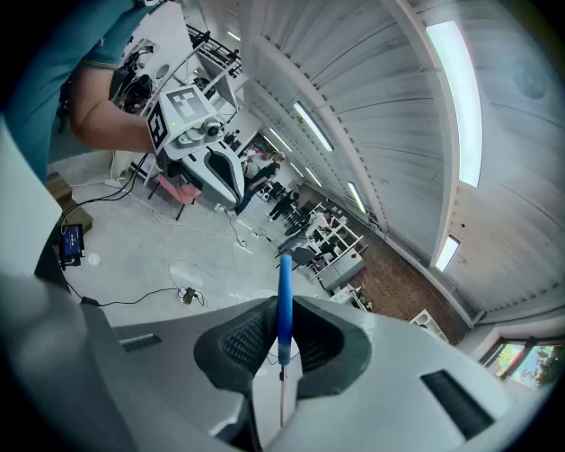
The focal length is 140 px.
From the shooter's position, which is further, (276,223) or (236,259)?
(276,223)

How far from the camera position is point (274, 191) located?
6.817 m

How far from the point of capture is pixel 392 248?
5.001 m

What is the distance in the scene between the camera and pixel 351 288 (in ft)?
15.575

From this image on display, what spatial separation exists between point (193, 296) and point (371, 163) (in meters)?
4.974

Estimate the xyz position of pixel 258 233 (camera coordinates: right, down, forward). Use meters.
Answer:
(-0.850, 0.252, 4.721)

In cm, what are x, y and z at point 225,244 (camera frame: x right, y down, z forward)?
(-128.1, 42.0, 289.1)

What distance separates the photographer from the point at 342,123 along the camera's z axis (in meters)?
2.931

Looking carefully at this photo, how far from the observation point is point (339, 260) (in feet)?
18.936

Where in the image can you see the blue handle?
[284,298]

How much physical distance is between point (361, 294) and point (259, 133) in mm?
8306

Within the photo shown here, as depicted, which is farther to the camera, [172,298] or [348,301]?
[348,301]

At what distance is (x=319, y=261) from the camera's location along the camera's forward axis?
6.515 m

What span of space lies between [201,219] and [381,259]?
6811 mm

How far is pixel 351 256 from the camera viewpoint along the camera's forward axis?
544.8cm

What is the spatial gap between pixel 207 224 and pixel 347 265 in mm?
5394

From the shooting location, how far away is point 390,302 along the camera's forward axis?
393.5 centimetres

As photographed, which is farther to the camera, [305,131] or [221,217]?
[305,131]
